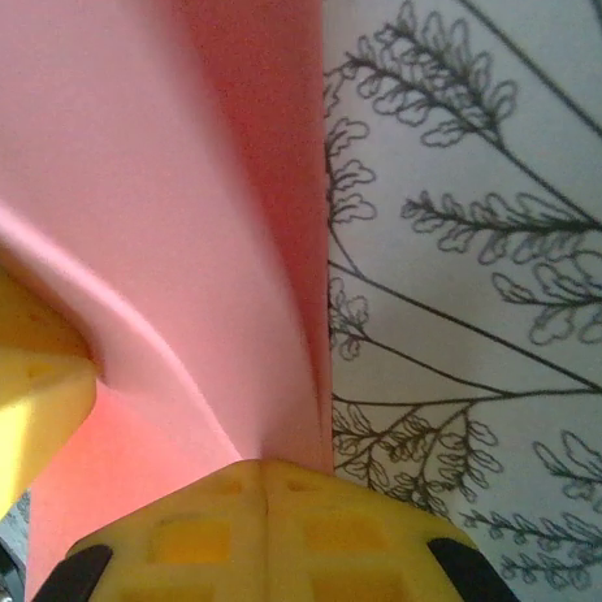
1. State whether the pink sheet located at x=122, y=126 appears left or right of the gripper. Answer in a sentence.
Pretty sure it's left.
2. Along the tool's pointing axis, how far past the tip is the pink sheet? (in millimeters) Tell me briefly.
Around 13 millimeters to go.
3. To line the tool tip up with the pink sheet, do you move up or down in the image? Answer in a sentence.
That's a move up.
